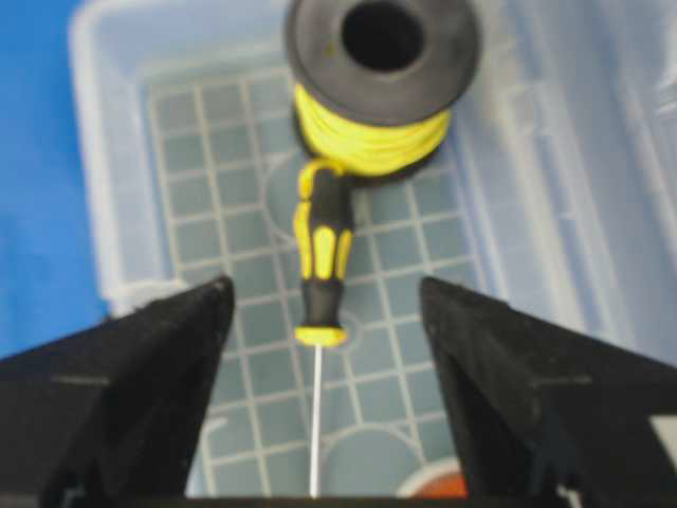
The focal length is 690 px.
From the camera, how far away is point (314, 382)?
33.9 cm

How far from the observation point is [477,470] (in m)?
0.118

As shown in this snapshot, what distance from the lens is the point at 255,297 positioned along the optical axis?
0.358 metres

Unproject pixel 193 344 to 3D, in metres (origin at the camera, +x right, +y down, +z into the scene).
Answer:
(-0.026, 0.015, 0.125)

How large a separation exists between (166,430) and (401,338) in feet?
0.766

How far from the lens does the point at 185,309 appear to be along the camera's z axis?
125 millimetres

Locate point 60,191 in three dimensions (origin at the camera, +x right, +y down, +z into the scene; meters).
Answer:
(-0.150, -0.040, 0.376)

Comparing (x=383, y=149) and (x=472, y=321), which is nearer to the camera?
(x=472, y=321)

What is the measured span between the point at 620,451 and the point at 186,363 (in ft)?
0.242

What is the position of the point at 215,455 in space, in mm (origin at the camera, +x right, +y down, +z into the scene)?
(-60, 97, 347)

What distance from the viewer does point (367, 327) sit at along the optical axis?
1.147 feet

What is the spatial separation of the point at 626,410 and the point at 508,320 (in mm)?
37

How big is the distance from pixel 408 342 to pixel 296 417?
0.068 m

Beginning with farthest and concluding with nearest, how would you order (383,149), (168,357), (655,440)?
(383,149), (168,357), (655,440)

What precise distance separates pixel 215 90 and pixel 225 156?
0.038m

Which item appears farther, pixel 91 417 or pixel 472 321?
pixel 472 321

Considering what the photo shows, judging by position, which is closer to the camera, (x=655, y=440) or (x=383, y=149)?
(x=655, y=440)

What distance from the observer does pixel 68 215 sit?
0.373 m

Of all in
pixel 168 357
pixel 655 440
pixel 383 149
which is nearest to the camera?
pixel 655 440

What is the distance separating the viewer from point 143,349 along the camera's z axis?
0.103 metres

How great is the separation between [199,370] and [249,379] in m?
0.221

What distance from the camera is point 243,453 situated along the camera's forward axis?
1.132 feet

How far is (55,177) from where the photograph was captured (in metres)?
0.378
